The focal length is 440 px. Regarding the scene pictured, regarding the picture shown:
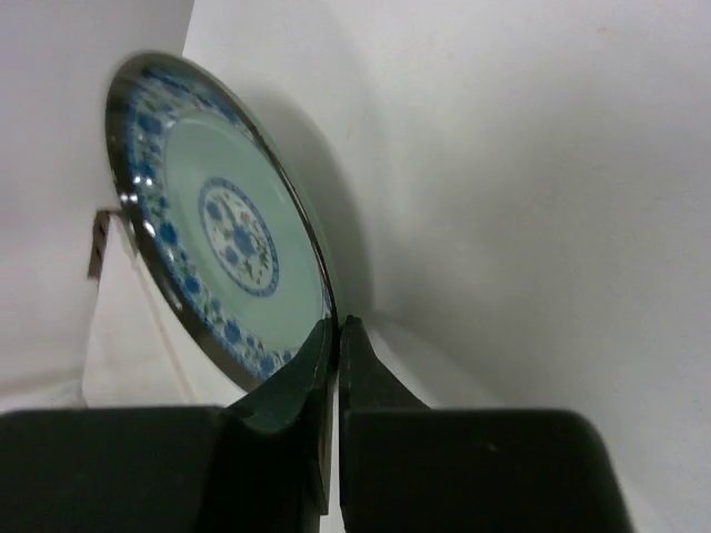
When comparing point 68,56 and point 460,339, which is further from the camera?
point 68,56

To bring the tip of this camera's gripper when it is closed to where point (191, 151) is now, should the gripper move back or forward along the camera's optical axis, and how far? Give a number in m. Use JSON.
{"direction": "forward", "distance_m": 0.031}

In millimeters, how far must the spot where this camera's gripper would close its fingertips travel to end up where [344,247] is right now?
28

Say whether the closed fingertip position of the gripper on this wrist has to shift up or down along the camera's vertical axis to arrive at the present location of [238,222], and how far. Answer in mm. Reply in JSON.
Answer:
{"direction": "up", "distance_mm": 39}

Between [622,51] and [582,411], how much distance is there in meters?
0.079

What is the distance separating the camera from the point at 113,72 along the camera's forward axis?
278mm

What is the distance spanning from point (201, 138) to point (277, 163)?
0.189 feet

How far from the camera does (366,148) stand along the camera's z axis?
14.4 cm

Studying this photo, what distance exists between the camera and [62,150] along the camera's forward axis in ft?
0.991

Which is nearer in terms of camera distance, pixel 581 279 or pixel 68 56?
pixel 581 279

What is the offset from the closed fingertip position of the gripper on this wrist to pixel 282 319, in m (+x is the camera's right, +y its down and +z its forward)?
(-0.026, 0.001, 0.033)

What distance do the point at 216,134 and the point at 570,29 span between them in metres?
0.123

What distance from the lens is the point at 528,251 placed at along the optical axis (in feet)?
0.353

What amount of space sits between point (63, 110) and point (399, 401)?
0.312 metres

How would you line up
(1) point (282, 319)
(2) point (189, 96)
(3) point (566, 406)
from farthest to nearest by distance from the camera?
1. (1) point (282, 319)
2. (2) point (189, 96)
3. (3) point (566, 406)

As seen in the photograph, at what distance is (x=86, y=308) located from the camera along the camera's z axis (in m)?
0.436

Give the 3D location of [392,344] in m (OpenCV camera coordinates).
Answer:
(0.011, 0.025, 0.144)

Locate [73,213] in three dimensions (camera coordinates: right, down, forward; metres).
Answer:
(-0.226, -0.045, 0.346)

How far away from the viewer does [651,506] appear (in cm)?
9.3

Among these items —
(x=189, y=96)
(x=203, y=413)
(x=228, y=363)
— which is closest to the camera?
(x=203, y=413)

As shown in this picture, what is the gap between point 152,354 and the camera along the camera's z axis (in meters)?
0.319

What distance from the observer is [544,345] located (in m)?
0.107

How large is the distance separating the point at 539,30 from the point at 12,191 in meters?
0.352

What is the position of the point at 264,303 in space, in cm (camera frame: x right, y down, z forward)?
(-4.0, 1.5, 18.8)

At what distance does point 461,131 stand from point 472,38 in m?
0.023

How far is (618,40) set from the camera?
0.089m

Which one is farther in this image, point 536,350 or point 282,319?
point 282,319
